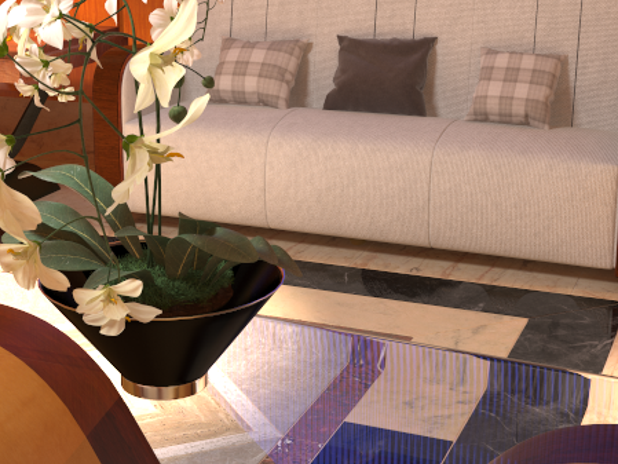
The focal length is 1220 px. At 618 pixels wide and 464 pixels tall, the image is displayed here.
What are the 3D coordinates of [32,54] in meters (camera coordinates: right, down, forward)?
(-0.34, -0.22, 1.46)

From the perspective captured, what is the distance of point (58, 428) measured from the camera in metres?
1.56

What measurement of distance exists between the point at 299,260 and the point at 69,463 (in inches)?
91.7

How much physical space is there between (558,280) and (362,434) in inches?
85.6

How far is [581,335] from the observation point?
322 centimetres

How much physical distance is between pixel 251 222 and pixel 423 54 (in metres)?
0.77

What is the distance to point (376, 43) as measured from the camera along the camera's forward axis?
156 inches

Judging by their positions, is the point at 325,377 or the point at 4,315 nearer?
the point at 325,377

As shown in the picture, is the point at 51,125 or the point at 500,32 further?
the point at 51,125

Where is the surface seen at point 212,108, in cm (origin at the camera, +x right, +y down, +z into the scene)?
(-32, -41, 405)

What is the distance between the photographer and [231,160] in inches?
152

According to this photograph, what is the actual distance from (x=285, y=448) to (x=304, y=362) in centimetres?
27

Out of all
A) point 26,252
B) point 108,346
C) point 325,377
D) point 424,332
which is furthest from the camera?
point 424,332

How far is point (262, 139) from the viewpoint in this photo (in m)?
3.83

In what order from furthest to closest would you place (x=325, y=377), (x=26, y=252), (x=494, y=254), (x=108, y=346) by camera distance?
(x=494, y=254), (x=325, y=377), (x=108, y=346), (x=26, y=252)

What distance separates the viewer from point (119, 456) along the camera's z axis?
4.90 ft

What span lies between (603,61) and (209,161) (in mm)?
1256

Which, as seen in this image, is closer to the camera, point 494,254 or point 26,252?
point 26,252

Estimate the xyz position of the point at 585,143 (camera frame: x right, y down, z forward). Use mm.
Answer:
(799, -258, 3607)

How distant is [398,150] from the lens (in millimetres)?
3675

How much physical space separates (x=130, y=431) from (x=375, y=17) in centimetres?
268

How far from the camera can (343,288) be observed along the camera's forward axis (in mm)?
3544

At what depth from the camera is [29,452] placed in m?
1.50
